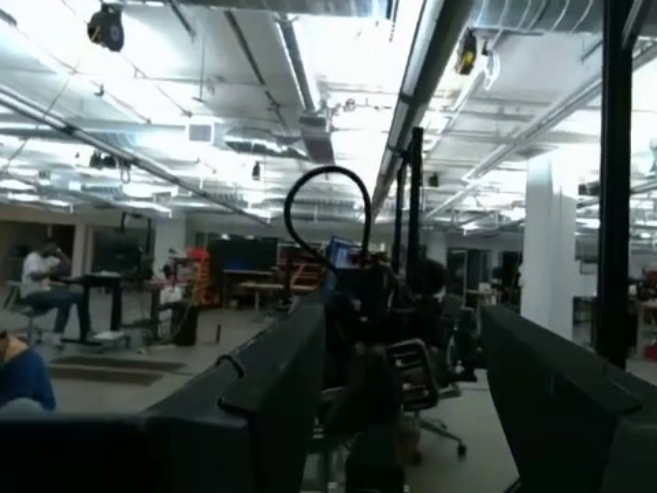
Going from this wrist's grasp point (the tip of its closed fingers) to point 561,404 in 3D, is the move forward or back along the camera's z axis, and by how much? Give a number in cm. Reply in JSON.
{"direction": "back", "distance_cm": 4.1}

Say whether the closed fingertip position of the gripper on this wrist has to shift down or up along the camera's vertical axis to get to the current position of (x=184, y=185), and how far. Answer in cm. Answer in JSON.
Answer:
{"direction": "up", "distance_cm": 80.0}

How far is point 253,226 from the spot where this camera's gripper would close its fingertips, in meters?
5.924

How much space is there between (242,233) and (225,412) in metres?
5.985

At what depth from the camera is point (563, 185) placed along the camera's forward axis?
4876mm

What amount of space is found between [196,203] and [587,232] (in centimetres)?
498.0

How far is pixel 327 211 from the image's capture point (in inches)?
220.56

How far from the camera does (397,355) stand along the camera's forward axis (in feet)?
1.295

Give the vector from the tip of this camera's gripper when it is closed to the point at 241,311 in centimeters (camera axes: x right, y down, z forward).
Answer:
(-112.3, 81.8, 572.7)

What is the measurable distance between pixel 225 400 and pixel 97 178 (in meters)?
6.409

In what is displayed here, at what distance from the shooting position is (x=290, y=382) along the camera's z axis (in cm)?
7.4

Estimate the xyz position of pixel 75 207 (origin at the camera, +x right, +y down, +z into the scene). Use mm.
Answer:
(-3078, -478, 5726)

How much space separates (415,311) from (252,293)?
5.548m

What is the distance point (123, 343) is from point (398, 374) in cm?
598.3

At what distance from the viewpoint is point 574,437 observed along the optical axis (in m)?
0.064

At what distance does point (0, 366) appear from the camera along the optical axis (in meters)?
3.246

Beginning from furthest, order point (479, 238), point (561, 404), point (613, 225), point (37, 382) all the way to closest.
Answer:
point (479, 238)
point (37, 382)
point (613, 225)
point (561, 404)

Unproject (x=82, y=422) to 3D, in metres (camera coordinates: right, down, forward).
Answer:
(-0.019, 0.014, 0.036)

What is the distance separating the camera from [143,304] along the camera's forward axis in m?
5.742

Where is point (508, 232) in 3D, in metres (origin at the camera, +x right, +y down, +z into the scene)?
(2.339, -0.188, 5.559)

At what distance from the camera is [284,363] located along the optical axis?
7.4 cm

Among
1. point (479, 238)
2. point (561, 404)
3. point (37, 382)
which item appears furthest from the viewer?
point (479, 238)

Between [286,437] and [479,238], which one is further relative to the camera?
[479,238]

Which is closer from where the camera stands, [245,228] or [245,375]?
[245,375]

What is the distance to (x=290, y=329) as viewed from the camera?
8.9 centimetres

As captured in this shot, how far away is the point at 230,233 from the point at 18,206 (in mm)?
2442
